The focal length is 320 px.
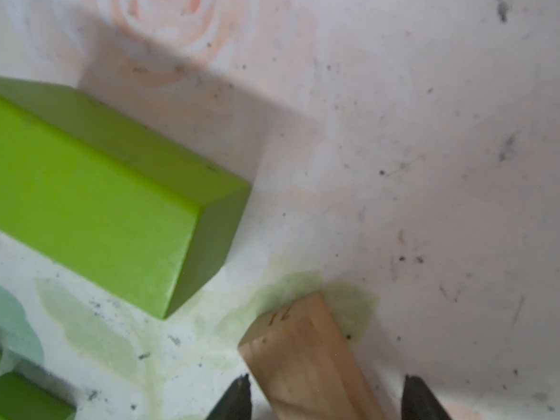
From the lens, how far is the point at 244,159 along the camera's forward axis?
3.72 inches

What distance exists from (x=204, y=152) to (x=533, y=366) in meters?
0.113

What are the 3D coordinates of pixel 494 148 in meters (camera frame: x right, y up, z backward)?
(0.055, 0.015, -0.075)

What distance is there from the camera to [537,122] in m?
0.071

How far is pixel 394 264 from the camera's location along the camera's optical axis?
0.089m

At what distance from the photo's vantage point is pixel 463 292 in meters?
0.085

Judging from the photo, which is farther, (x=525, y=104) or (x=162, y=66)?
(x=162, y=66)

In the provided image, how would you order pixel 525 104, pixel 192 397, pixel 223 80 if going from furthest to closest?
pixel 192 397 > pixel 223 80 > pixel 525 104

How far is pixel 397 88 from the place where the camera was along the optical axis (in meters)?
0.079

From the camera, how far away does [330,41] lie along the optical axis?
81mm

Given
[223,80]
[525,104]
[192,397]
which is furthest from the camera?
[192,397]

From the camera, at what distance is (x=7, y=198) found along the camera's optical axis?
0.269 feet

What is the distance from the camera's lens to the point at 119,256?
77 millimetres

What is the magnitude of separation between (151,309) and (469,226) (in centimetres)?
8.2

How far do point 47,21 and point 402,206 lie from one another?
0.113 metres

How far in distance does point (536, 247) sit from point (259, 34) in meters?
0.091

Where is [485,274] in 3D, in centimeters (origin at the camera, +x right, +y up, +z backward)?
(5.8, -1.7, -8.2)

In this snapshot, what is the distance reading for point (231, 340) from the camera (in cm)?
11.1

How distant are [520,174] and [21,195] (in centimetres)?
11.9

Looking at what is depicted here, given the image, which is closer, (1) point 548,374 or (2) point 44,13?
(1) point 548,374

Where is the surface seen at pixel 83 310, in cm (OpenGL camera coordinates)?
(-6.8, -3.3, -12.5)

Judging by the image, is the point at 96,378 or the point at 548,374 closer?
the point at 548,374

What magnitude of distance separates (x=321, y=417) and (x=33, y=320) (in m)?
0.112
